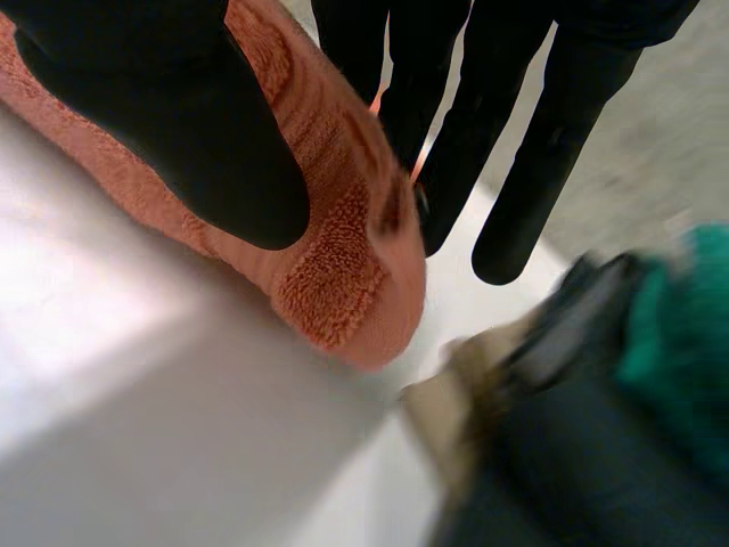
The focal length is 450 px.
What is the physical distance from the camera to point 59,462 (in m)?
0.121

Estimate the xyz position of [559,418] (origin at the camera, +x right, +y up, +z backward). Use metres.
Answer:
(0.061, -0.046, -0.137)

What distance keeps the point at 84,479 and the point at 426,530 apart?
120mm

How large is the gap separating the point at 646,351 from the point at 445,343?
0.401 feet

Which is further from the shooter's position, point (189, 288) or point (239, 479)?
point (189, 288)

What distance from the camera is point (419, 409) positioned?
200 millimetres

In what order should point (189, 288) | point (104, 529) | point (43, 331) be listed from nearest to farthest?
point (104, 529)
point (43, 331)
point (189, 288)

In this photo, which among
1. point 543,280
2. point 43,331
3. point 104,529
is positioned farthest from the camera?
point 543,280

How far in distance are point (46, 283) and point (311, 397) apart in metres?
0.105

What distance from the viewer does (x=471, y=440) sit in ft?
0.617

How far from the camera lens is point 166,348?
0.163 meters

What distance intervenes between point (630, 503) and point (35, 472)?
165 mm

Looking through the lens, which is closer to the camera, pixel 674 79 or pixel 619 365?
pixel 619 365

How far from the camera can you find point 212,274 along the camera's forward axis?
7.87 inches

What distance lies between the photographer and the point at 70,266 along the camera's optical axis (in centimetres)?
16.3

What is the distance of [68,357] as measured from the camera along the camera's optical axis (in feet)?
0.464

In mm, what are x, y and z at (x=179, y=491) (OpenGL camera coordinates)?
(-54, -66, -133)

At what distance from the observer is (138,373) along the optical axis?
15.0 cm

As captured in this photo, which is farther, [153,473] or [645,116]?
[645,116]

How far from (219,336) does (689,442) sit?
17.1cm

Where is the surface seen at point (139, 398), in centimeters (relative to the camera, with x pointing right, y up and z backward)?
(-7.2, -4.2, -14.5)

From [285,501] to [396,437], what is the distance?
62 mm

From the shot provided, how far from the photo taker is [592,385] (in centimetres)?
14.8
